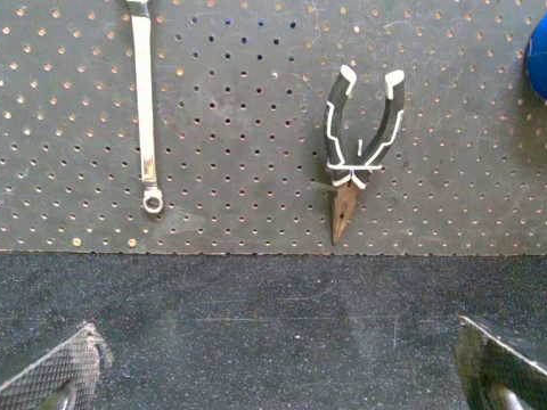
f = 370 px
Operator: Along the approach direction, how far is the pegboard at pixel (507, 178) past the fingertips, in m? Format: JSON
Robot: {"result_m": 0.269}
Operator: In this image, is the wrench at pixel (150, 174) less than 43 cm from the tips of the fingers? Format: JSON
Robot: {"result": true}
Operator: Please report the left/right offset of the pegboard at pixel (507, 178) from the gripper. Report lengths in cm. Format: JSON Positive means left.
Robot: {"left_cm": -21.2}
